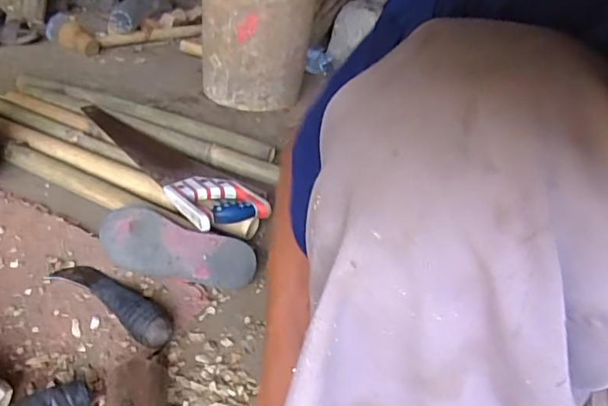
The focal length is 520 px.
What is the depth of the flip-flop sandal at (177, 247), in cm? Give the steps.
Edge pixels: (100, 228), (255, 271)
Actual span ≈ 24.0 cm
Span in the image = √((255 - 100)² + (271 - 228)²) = 161 px
Distance = focal length × actual span / span in the image = 520 × 24.0 / 161 = 77.5 cm
